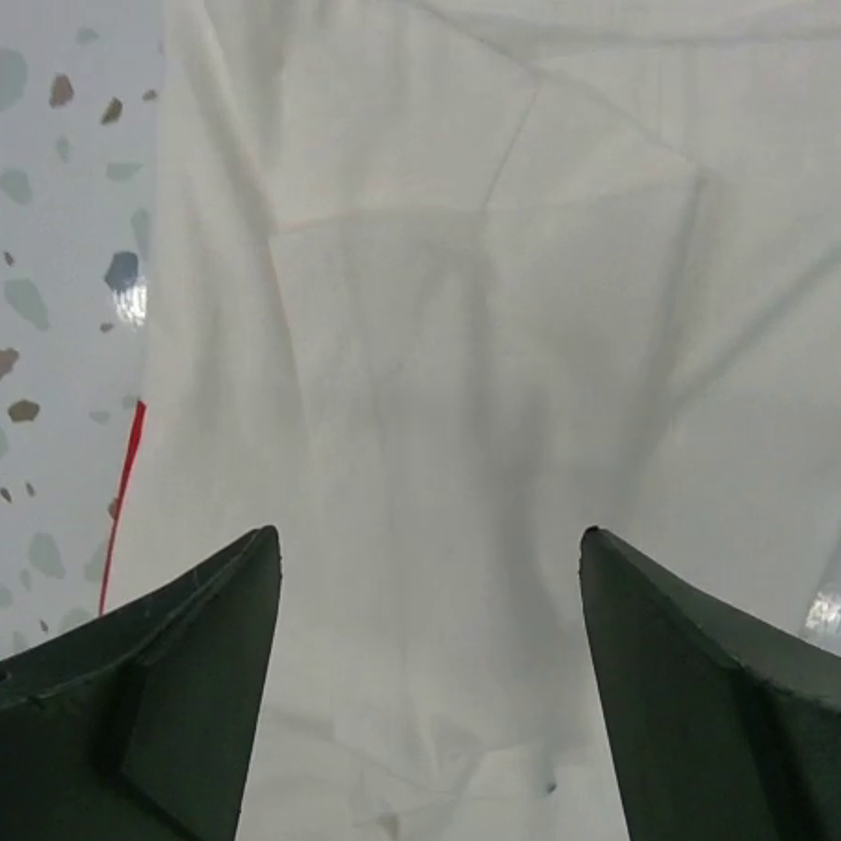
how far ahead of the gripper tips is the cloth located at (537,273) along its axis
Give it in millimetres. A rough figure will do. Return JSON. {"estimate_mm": 107}
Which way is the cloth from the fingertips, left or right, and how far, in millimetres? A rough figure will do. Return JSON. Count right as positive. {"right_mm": 33}
